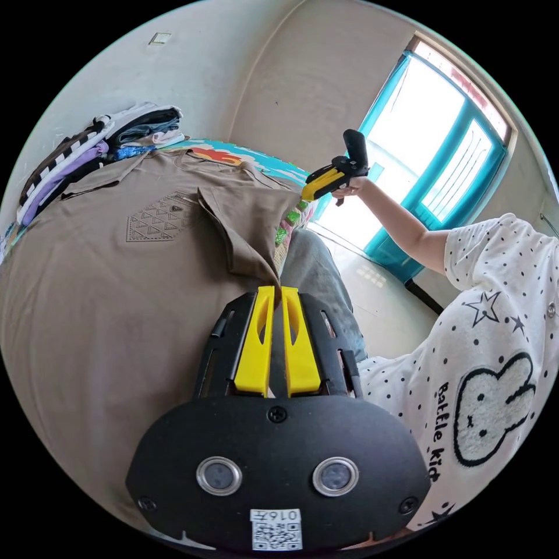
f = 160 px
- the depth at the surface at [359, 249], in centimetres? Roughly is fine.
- Close to 191 cm.
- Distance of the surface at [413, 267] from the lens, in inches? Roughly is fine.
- The camera is 72 in from the surface at [413, 267].
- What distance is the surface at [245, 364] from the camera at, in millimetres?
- The depth is 68 mm.
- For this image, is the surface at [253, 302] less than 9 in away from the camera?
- Yes
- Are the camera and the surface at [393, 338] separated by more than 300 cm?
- No
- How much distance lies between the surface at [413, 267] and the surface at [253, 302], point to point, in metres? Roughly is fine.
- Somewhere around 2.56 m.
